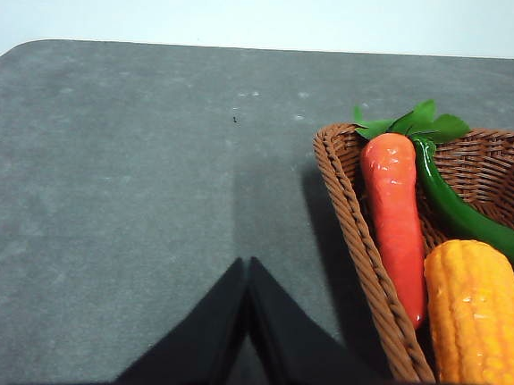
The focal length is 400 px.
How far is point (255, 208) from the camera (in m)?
0.34
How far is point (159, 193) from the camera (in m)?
0.35
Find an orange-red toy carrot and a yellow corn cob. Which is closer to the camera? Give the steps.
Orange-red toy carrot: at (388, 156), depth ≈ 29.4 cm
Yellow corn cob: at (477, 302), depth ≈ 19.7 cm
Compare the depths: 19.7 < 29.4
Closer: yellow corn cob
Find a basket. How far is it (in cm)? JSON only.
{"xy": [482, 163], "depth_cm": 34.7}
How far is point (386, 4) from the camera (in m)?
0.70
